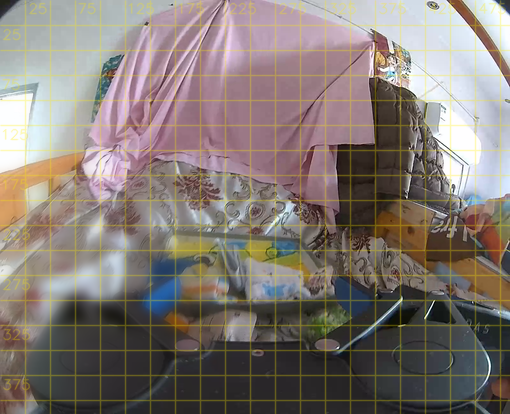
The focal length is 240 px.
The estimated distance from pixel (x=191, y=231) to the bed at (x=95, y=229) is 241 millimeters.
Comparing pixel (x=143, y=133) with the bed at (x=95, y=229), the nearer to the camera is the bed at (x=95, y=229).
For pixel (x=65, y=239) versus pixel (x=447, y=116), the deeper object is pixel (x=447, y=116).
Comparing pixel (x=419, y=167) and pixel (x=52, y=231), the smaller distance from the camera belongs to pixel (x=52, y=231).
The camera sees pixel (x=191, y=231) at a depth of 585 millimeters.
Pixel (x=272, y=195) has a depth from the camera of 788 millimeters.
